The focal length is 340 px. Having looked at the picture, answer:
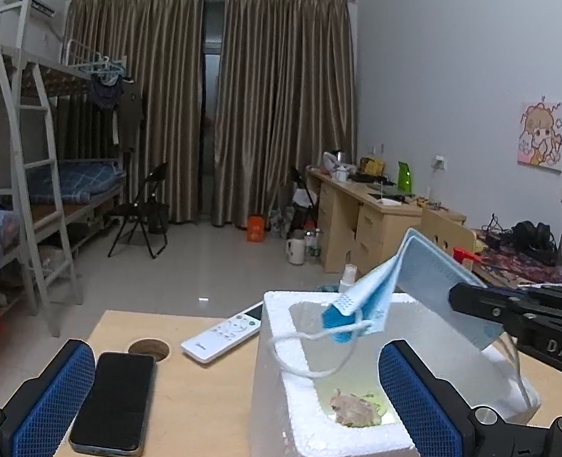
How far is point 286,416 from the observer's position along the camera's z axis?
0.161m

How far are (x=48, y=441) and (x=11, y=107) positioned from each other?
167.1 centimetres

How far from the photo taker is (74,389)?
0.080 m

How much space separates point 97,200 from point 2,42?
1.783 m

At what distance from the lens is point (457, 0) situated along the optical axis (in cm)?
162.1

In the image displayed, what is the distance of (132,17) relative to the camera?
293.2cm

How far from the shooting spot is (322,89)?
348.2 centimetres

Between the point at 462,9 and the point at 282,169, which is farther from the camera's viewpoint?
the point at 282,169

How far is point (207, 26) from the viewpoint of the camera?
10.670ft

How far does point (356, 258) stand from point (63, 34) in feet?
12.632

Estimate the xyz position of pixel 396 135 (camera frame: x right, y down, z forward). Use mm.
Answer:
(985, -773, 2679)

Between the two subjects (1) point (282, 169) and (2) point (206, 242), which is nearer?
(2) point (206, 242)

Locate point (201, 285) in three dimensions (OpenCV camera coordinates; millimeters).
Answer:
(-546, 395, 2278)

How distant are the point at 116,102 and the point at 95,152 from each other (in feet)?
3.596

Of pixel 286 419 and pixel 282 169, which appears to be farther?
pixel 282 169

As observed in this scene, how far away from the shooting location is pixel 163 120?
10.875ft

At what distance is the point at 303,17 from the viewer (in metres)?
3.238

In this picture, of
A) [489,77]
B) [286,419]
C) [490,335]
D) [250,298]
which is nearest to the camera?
[286,419]

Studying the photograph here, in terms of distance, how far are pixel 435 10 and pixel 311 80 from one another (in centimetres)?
173.9

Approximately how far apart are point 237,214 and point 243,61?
5.463 ft

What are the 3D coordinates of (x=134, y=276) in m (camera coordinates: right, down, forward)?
(-1.042, 0.344, 2.255)

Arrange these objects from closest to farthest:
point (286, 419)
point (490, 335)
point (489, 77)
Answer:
point (286, 419) < point (490, 335) < point (489, 77)

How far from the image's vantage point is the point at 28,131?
2571 millimetres
